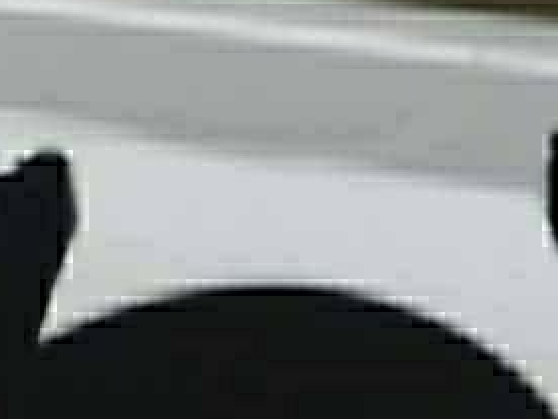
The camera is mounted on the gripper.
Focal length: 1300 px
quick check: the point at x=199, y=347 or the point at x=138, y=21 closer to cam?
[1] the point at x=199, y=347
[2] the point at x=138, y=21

1

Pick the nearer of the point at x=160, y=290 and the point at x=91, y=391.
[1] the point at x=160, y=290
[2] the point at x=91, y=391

2

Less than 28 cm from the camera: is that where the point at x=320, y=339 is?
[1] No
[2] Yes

1

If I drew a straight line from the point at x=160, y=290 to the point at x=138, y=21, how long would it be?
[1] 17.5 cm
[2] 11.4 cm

1

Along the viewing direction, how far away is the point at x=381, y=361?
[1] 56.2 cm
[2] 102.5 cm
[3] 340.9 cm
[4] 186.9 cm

1

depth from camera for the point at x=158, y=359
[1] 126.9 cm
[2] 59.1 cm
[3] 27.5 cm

2

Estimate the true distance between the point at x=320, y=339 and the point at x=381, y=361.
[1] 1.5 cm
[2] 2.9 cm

2

